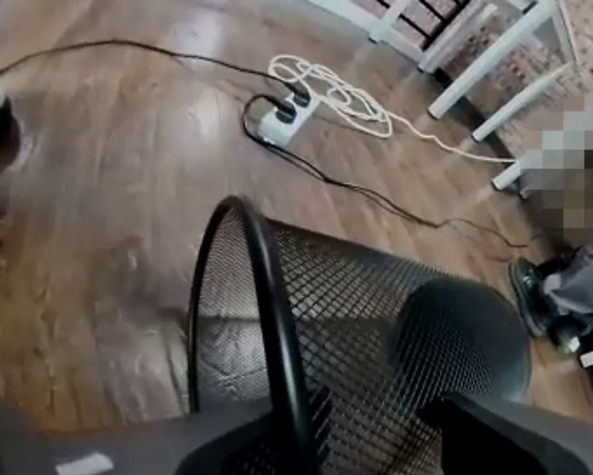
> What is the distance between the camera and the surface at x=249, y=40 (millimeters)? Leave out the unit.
624
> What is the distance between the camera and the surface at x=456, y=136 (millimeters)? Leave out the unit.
1016
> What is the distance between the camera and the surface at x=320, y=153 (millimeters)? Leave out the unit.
480
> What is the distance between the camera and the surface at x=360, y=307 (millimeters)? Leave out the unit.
95
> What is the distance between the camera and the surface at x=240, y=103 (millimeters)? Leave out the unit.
463
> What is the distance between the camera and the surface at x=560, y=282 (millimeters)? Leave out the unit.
465
